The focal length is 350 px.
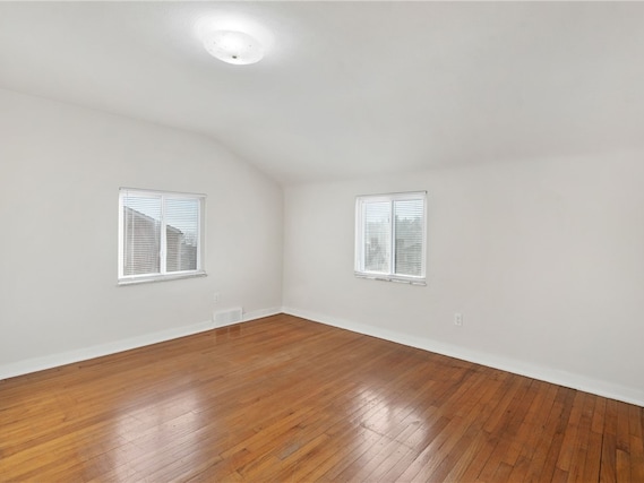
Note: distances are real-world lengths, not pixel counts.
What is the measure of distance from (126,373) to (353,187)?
3340mm

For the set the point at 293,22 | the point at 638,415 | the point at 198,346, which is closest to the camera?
the point at 293,22

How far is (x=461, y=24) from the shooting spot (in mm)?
2035

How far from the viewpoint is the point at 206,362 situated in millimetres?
3619

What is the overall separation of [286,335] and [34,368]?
8.26 ft

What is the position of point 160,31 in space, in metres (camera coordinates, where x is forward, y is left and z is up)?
(2.32, 1.05, 1.37)

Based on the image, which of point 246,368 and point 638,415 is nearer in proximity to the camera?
point 638,415

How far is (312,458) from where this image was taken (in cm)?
213

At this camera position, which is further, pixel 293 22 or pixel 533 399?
pixel 533 399

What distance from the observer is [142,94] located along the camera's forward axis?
3327 millimetres

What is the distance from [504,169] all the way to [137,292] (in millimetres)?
4187

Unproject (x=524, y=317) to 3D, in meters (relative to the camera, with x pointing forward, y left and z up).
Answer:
(3.34, -1.98, -0.74)

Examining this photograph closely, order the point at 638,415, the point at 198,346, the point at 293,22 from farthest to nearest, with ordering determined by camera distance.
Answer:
the point at 198,346, the point at 638,415, the point at 293,22

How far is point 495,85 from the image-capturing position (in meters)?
2.55

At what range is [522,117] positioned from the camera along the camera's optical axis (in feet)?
9.25

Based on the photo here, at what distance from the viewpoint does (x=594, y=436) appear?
233cm

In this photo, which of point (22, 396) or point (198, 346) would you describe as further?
point (198, 346)

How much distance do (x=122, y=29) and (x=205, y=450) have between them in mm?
2749

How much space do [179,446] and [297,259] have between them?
3454 mm

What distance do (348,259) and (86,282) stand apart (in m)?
3.03

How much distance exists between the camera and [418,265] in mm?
4220

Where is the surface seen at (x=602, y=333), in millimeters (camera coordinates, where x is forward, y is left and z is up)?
(2923, -2415, -789)

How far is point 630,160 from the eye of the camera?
9.17 feet
